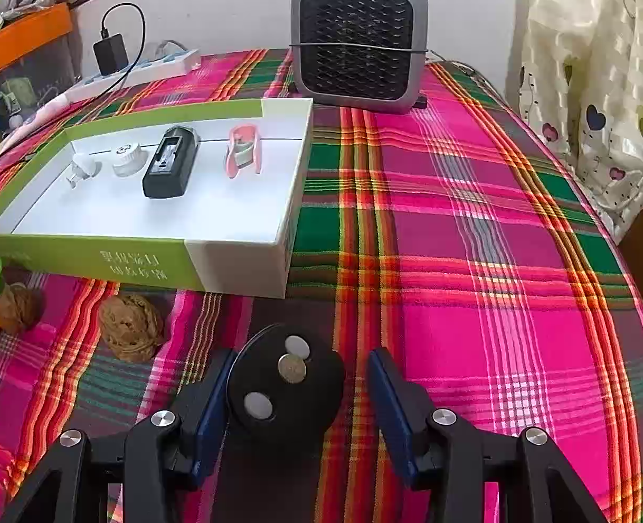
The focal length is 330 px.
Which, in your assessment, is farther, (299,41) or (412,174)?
(299,41)

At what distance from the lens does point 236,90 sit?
32.0 centimetres

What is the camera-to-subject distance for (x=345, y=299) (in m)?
0.145

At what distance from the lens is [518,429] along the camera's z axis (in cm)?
10.3

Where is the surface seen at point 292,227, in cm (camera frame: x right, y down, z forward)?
(-1.3, -1.6, 14.8)

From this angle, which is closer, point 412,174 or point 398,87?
point 412,174

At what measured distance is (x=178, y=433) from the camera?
0.068m

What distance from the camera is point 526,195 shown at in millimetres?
204

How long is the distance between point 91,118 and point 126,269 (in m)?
0.337

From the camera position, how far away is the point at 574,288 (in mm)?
149

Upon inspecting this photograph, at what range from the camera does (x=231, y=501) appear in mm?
88

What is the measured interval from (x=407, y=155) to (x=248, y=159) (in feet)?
0.378

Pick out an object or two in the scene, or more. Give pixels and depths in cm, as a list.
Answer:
- black disc (286,387): 10.0 cm
- black block (171,162): 18.5 cm

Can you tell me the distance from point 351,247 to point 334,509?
0.120 meters

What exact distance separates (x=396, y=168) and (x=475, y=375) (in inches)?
5.79

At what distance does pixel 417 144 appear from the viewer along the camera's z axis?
0.780 ft

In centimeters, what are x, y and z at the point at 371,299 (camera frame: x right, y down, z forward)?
(2.3, 1.7, 14.5)
